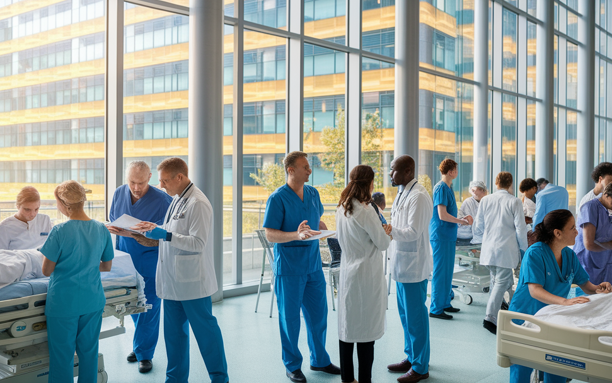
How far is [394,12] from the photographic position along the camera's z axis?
28.8 ft

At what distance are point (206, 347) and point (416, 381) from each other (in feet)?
5.03

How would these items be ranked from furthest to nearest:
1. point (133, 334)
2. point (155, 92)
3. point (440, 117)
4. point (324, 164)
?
1. point (440, 117)
2. point (324, 164)
3. point (155, 92)
4. point (133, 334)

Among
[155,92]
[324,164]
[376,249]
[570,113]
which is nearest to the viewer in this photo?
[376,249]

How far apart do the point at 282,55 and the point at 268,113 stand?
2.72 feet

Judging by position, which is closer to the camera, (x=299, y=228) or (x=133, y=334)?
(x=299, y=228)

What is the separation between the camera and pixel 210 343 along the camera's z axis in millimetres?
3711

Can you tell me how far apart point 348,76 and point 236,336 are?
4.60m

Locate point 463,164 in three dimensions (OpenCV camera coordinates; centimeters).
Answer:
(303, -51, 1061)

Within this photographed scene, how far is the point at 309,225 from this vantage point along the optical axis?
13.9ft

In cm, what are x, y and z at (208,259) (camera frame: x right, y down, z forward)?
(-65, 45, 371)

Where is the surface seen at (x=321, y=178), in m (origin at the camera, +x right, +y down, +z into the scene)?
(0.22, -0.19, 8.04)

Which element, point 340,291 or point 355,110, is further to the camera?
point 355,110

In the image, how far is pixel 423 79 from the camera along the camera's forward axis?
9.57 meters

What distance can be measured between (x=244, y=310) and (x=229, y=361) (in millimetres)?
1681

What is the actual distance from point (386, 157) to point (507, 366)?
6.32 metres

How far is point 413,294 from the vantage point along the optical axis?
4043 mm

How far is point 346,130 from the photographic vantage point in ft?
27.4

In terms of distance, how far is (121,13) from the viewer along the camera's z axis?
596cm

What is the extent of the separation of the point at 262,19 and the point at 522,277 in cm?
522

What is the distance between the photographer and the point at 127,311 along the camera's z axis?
12.6 ft

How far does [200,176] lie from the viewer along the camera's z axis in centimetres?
625

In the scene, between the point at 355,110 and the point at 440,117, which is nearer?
the point at 355,110
